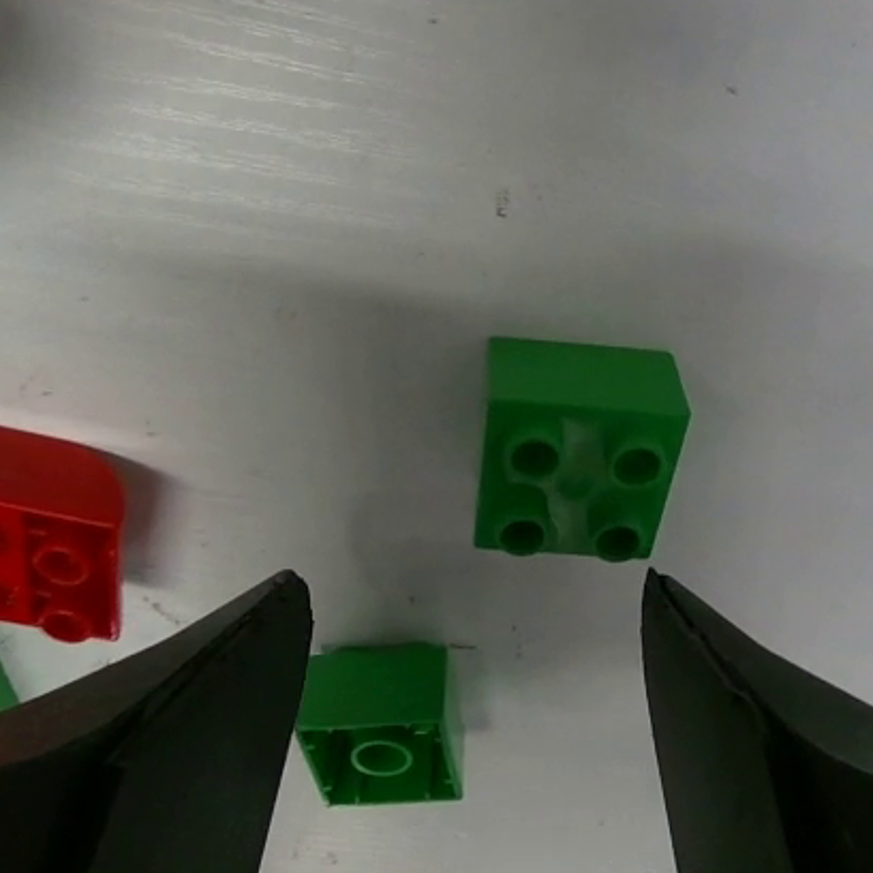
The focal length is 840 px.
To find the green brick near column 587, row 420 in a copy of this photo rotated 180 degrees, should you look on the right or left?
Left.
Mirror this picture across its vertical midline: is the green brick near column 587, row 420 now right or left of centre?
Left.
